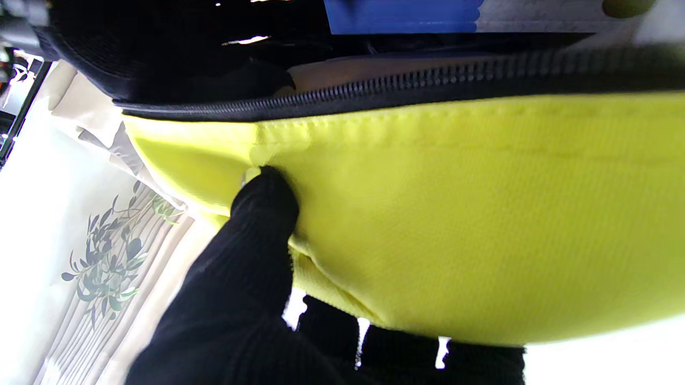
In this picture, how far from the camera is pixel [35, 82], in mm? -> 798 mm.
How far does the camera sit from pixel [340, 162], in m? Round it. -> 0.09 m.
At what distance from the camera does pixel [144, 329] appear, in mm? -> 612 mm.
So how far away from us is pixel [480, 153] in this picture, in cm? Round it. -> 7 cm.
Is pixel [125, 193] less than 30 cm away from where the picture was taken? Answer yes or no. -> No.
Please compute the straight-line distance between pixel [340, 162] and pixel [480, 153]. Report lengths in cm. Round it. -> 4 cm.
